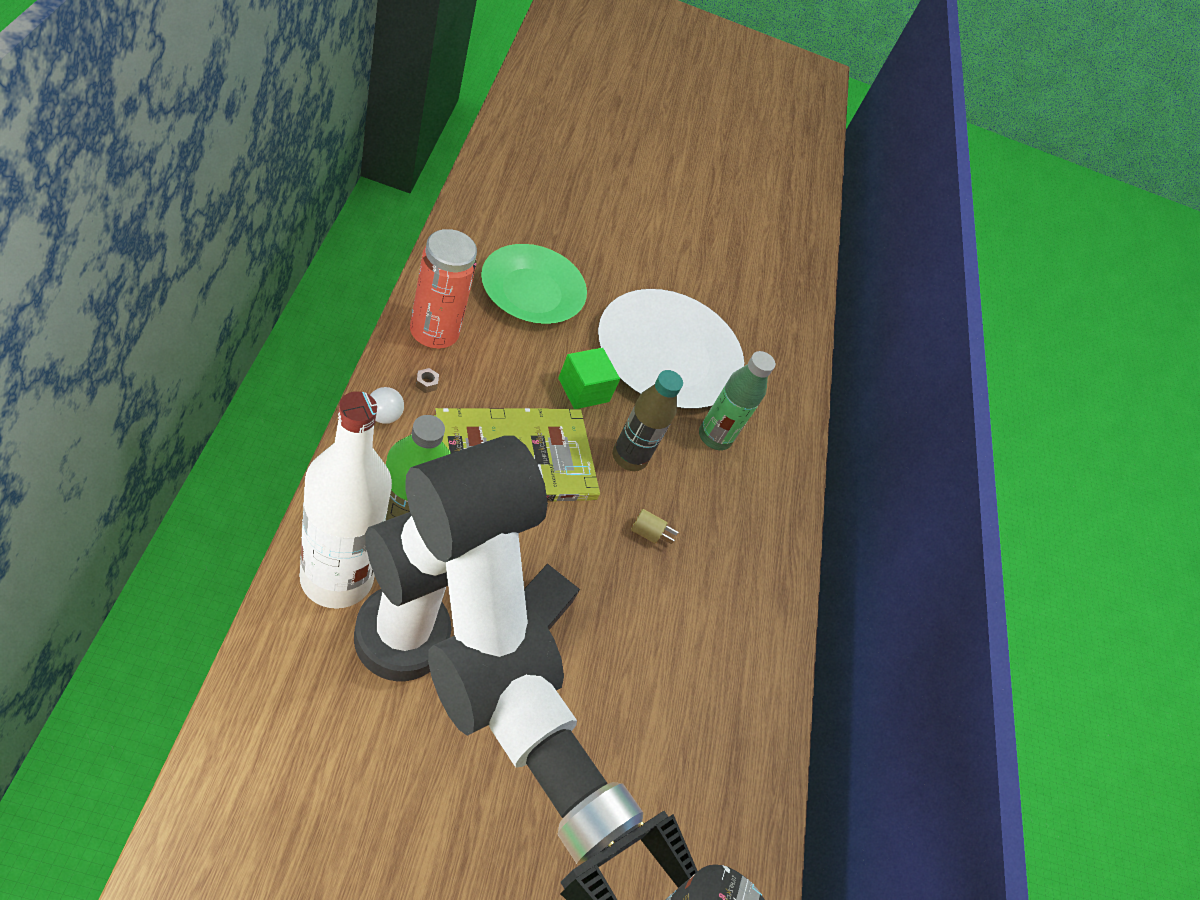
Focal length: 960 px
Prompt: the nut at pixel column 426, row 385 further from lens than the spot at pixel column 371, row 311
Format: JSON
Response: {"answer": false}

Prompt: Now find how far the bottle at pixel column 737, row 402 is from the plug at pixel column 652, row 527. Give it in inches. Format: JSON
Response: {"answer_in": 7.5}

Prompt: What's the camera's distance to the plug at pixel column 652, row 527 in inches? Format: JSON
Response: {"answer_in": 44.4}

